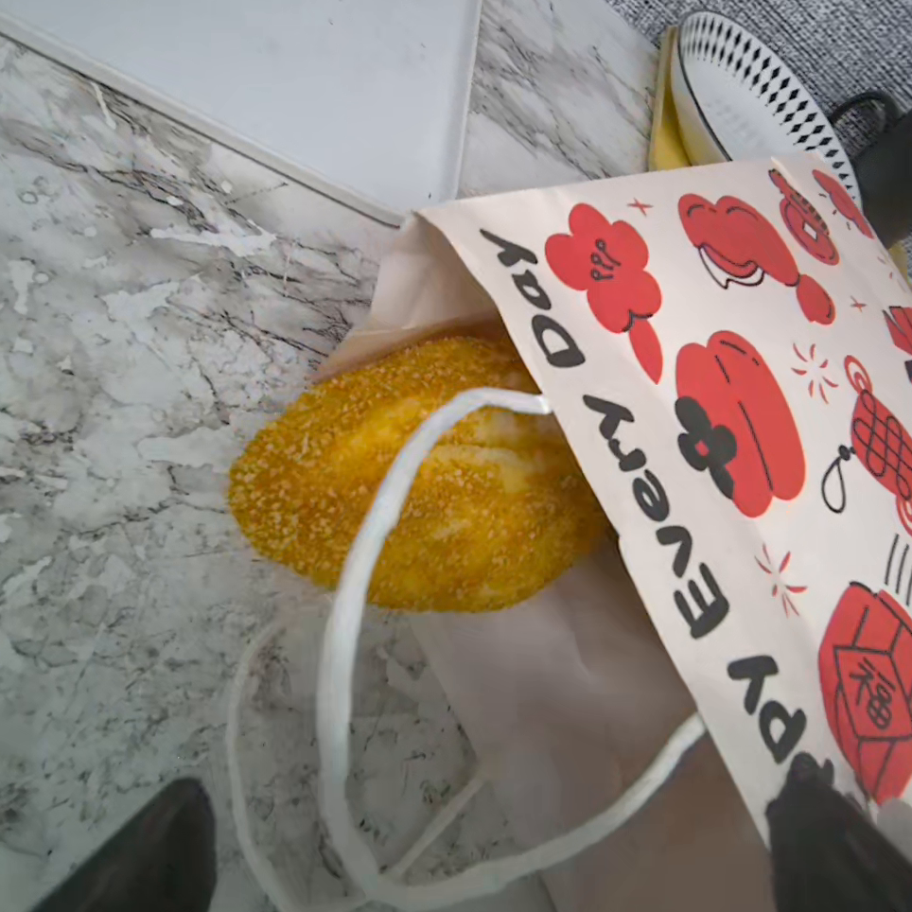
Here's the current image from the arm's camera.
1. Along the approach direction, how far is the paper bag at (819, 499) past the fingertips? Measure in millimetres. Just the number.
120
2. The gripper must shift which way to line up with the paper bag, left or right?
right
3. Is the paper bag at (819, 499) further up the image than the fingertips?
Yes
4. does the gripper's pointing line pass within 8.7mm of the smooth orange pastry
No
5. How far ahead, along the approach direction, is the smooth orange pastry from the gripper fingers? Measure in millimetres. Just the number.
118
